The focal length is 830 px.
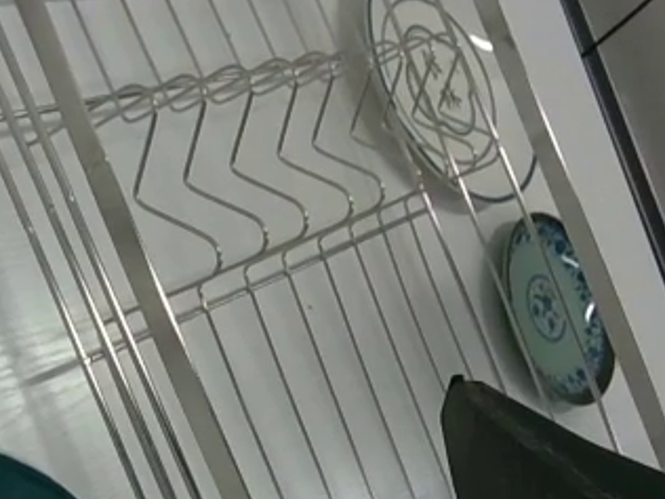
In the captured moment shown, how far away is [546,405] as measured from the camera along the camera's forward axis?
62.4 cm

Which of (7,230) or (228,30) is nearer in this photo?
(7,230)

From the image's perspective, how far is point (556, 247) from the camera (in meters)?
0.691

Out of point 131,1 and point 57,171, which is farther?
point 131,1

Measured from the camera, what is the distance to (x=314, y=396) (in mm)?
452

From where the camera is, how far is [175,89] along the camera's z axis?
44.2 centimetres

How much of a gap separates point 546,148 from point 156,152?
0.211 m

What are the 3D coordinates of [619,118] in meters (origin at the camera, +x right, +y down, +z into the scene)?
(0.340, -0.155, 1.042)

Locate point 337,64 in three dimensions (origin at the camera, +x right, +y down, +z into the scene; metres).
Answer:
(0.002, -0.121, 0.553)

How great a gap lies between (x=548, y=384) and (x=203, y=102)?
13.43 inches

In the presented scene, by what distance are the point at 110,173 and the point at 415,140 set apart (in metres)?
0.351

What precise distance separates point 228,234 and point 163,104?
0.076 meters

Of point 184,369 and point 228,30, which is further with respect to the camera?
point 228,30

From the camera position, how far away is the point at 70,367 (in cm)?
35.0

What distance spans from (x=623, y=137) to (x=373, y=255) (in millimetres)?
619

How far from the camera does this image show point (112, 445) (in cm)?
35.3

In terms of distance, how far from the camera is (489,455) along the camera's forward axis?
0.428ft

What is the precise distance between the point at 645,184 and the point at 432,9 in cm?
48.7

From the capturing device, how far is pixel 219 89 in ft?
1.511

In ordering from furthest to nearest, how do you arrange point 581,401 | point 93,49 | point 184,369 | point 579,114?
1. point 579,114
2. point 581,401
3. point 93,49
4. point 184,369

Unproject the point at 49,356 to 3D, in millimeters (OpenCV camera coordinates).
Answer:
(-122, 46, 344)

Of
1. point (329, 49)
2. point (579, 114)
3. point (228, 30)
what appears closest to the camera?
point (228, 30)

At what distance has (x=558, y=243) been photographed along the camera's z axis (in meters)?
0.693
